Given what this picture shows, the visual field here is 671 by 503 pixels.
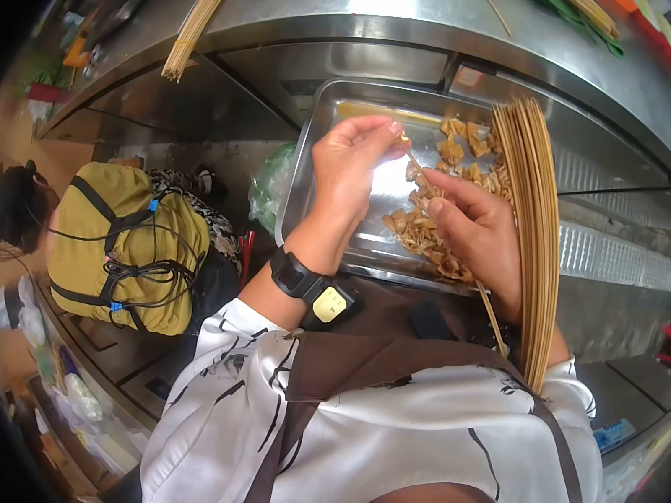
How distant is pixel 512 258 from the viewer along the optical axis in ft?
0.606

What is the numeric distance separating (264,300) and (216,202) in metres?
0.882

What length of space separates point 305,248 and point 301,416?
0.494 feet

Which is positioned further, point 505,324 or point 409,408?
point 505,324

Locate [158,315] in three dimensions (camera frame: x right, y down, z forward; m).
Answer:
(-0.440, 0.158, 0.514)

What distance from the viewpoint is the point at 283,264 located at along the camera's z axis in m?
0.247

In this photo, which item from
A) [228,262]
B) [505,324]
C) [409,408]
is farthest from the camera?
[228,262]

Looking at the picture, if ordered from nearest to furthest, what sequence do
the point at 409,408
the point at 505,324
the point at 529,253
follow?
the point at 409,408 < the point at 529,253 < the point at 505,324

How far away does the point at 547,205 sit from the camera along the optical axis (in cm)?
15.7

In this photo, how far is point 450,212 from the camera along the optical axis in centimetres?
20.9

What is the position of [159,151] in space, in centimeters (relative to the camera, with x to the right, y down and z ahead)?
(-100.2, -54.3, 112.2)

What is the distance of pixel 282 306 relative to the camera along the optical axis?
264mm

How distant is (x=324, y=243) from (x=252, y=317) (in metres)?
0.117

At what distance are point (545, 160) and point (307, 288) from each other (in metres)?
0.260

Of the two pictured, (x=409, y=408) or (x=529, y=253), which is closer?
(x=409, y=408)

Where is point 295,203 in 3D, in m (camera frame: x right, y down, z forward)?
(-0.056, -0.066, 0.351)

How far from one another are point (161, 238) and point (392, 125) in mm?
531

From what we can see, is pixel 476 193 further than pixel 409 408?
Yes

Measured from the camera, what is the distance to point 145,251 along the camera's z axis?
0.447 meters

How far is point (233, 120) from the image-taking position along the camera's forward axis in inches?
39.75

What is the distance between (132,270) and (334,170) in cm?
43.7

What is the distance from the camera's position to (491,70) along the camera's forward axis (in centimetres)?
21.6

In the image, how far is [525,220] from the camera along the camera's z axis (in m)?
0.172
